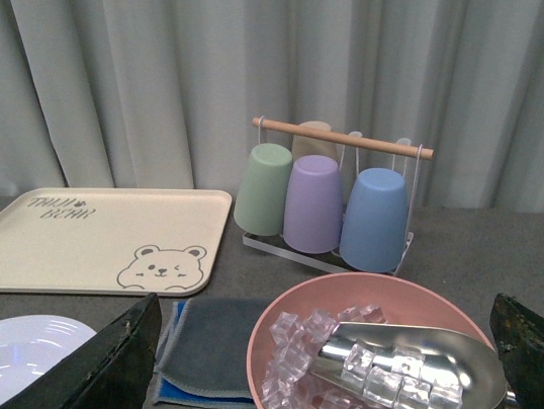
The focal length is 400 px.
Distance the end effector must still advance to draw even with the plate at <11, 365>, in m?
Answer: Around 0.201m.
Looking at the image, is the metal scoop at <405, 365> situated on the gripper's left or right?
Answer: Right.
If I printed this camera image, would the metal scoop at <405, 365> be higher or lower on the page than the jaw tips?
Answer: Lower.
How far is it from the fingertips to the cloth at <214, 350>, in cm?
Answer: Around 36.1cm.
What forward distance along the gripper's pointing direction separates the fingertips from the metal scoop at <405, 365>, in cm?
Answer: Around 14.2cm.
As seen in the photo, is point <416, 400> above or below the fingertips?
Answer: Below.
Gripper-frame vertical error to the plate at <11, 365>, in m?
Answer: Down: 0.273m.
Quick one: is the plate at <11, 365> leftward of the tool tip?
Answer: Yes.
